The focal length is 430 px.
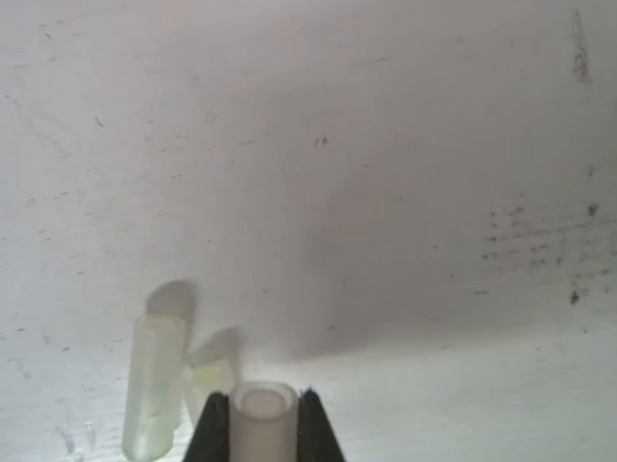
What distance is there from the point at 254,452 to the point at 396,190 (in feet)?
0.275

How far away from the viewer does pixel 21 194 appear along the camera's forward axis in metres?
0.131

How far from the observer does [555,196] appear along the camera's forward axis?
0.141 metres

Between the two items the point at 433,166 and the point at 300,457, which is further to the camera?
the point at 433,166

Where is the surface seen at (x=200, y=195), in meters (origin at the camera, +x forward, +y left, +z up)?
(0.134, 0.035, 0.011)

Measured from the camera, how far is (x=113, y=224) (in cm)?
13.4

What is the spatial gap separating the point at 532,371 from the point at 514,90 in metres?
0.081

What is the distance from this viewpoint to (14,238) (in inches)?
5.21

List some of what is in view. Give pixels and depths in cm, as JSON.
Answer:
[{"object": "translucent pen cap", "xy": [262, 453], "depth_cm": 8.0}]

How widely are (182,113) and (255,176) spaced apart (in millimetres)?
30

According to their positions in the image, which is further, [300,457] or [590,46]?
[590,46]

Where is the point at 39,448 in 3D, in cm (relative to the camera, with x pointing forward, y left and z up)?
(14.0, 8.7, -6.5)

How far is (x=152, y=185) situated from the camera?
133 mm

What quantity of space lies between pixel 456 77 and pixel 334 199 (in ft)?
0.172

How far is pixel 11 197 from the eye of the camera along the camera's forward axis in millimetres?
131

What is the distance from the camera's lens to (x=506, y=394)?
0.482 feet

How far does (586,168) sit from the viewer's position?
14.1cm
